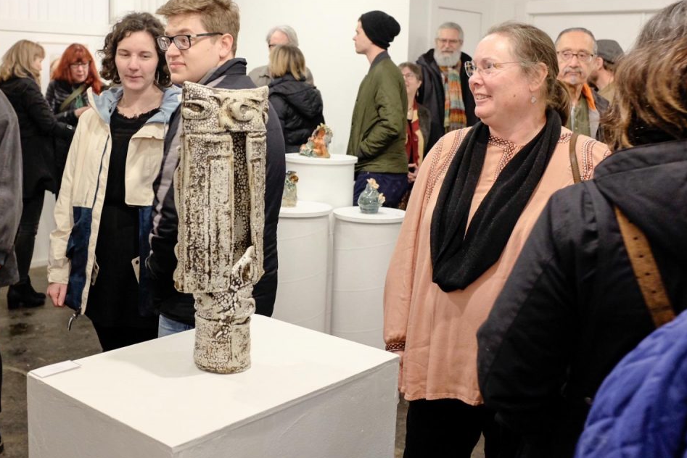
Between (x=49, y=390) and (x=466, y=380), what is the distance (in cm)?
103

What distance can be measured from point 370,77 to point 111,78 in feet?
8.27

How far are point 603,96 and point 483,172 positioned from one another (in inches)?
82.7

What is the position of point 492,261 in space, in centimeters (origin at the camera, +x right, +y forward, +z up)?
(38, 209, -9)

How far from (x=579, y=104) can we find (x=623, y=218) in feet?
7.83

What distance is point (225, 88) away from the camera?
2.29 meters

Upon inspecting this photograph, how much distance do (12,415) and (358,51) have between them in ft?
10.3

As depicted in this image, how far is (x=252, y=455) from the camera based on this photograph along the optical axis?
5.61 feet

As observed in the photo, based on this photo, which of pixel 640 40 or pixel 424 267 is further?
pixel 424 267

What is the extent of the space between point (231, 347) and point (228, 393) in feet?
0.43

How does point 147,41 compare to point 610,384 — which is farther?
point 147,41

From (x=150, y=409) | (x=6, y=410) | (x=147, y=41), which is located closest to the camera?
(x=150, y=409)

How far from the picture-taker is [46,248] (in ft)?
22.2

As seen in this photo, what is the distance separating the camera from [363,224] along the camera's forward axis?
429cm

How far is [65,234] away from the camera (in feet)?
9.18

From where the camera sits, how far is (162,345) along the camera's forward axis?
2.11 metres

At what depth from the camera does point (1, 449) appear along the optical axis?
3265 millimetres

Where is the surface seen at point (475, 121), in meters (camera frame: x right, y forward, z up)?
(1.09, 6.72, 0.89)

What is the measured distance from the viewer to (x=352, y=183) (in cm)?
474

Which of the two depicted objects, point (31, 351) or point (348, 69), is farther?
point (348, 69)

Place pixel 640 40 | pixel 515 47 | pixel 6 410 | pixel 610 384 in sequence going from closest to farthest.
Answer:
pixel 610 384 → pixel 640 40 → pixel 515 47 → pixel 6 410

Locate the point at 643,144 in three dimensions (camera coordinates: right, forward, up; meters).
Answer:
(0.46, 1.26, 0.13)

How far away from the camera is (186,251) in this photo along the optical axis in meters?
1.83
